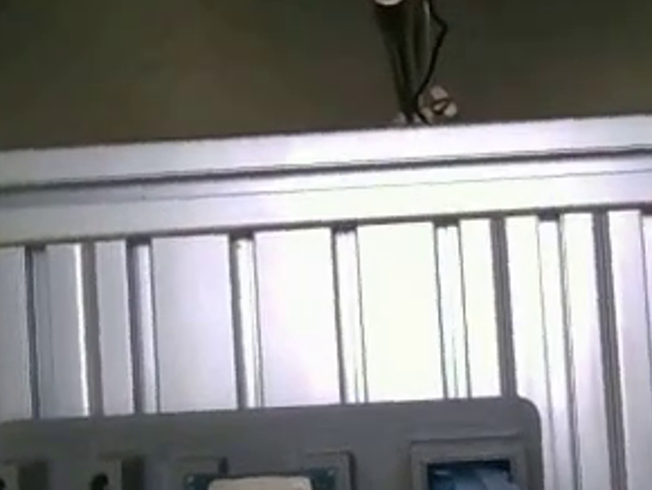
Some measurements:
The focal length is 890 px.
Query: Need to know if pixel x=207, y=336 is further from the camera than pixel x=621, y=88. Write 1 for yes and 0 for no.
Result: 0
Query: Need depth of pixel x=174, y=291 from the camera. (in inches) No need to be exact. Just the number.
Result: 14
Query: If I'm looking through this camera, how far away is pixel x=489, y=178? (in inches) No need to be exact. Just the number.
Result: 13
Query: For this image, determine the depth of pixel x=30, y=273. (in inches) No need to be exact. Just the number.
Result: 14
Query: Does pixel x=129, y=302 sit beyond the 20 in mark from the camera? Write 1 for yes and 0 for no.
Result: 0
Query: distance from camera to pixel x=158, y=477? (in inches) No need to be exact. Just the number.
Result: 13
